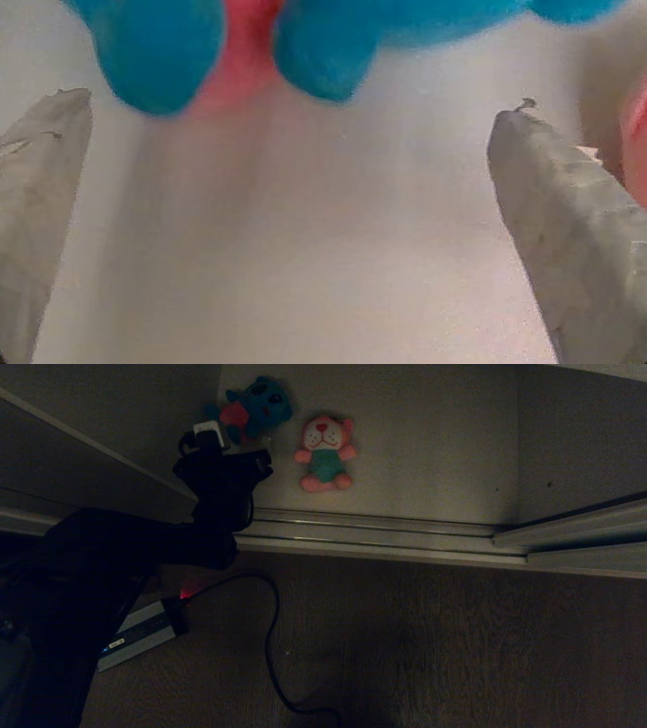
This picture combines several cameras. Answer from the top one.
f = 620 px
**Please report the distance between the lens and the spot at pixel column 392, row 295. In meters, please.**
0.213 meters from the camera.

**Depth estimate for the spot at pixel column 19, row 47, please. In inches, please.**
Approximately 8.2 inches.

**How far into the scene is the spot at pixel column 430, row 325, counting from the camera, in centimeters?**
Around 21.2 centimeters.

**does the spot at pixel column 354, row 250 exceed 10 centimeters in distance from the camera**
yes

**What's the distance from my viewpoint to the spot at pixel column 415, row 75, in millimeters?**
246 millimeters or so.

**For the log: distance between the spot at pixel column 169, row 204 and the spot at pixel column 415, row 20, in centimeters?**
The distance is about 10.0 centimeters.

